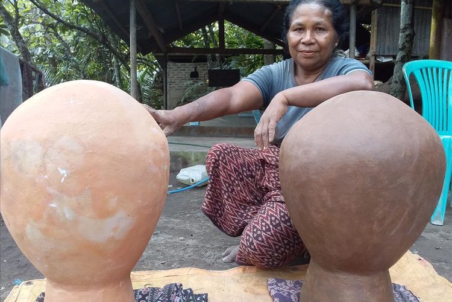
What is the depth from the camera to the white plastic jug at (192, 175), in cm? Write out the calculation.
Opposite edges: (176, 179), (206, 171)
Physical span across the view ≈ 32.5 cm
Apparent span = √((206 - 176)² + (179 - 171)²) = 31 px
Focal length ≈ 360 px
Depth = focal length · physical span / apparent span = 360 · 32.5 / 31 = 377.4 cm
